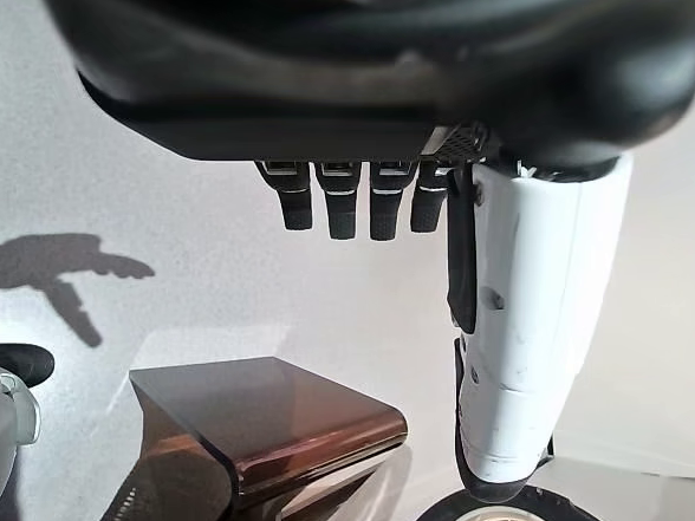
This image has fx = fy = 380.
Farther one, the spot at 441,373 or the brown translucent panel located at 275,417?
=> The spot at 441,373.
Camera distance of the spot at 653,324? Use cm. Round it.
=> 131 cm.
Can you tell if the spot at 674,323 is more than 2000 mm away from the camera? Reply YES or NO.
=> NO.
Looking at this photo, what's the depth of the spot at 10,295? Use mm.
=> 551 mm.
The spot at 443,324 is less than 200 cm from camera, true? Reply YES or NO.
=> YES.
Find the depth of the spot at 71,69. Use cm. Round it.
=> 64 cm.
